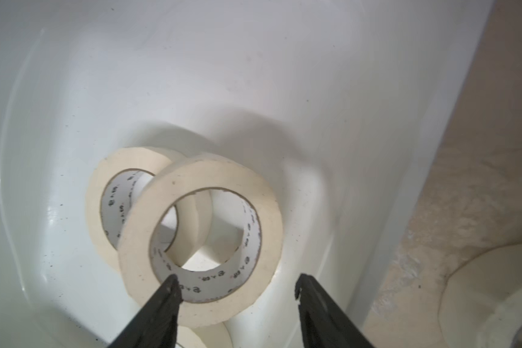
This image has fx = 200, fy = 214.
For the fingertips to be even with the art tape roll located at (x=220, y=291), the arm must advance 4.1cm.
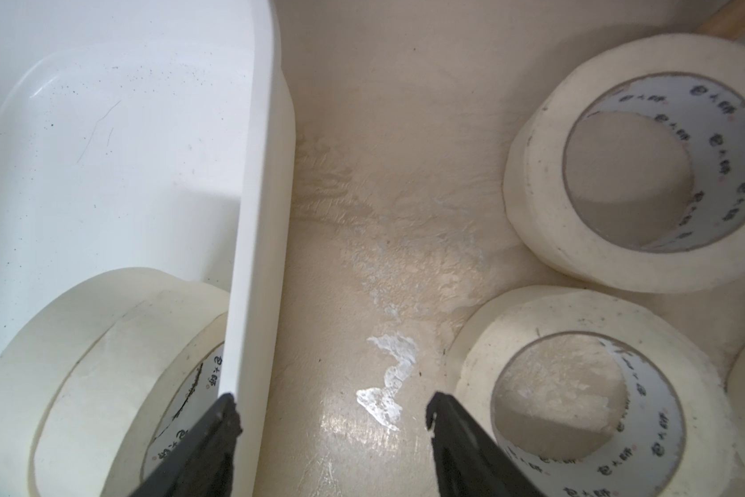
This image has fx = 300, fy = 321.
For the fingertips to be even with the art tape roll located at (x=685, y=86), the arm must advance 10.1cm.
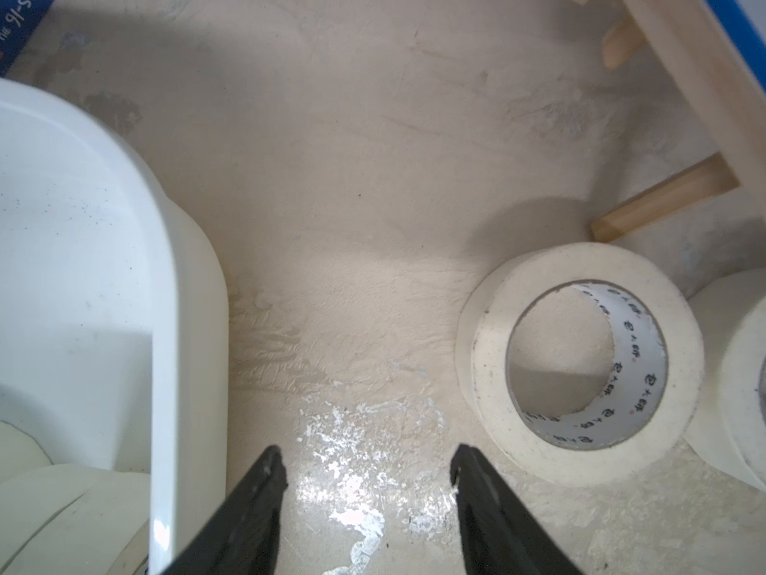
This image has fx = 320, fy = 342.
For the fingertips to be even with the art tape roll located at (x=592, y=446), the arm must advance 5.2cm.
